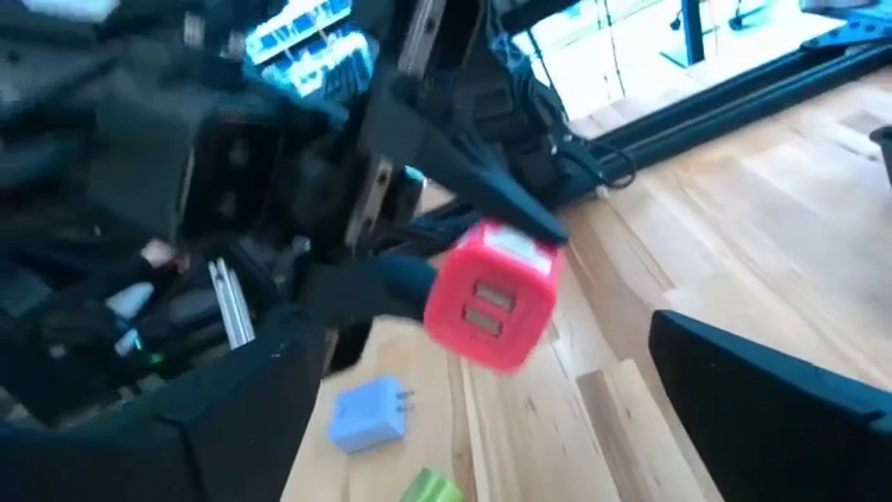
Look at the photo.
Relative to the gripper, the lighter blue block @ <367, 426> is on the left.
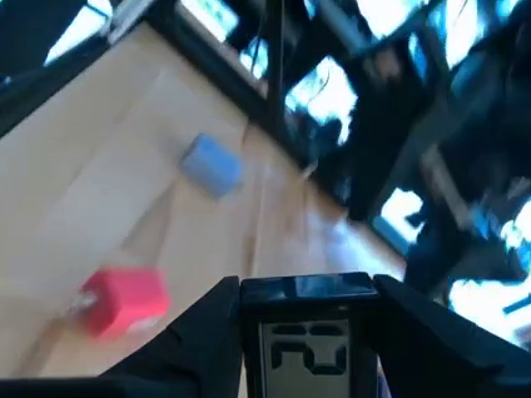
Relative to the gripper, the red block @ <127, 292> is on the left.
